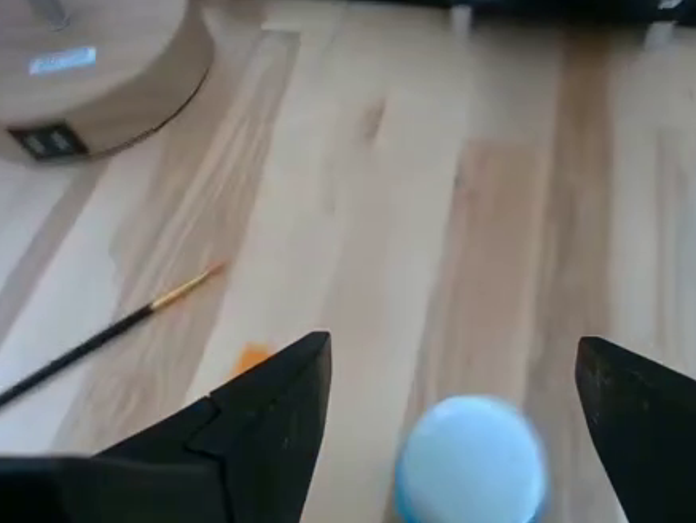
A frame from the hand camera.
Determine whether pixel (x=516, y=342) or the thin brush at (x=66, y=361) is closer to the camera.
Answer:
Pixel (x=516, y=342) is closest.
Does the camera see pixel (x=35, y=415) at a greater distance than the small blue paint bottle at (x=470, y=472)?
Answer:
yep
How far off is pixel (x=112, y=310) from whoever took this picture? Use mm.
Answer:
I'd estimate 240 mm.
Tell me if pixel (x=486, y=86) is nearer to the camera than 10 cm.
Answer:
nope
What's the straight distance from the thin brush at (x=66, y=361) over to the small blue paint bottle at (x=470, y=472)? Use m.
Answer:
Close to 0.198 m.
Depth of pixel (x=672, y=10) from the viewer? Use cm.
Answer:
I'd estimate 24.3 cm.
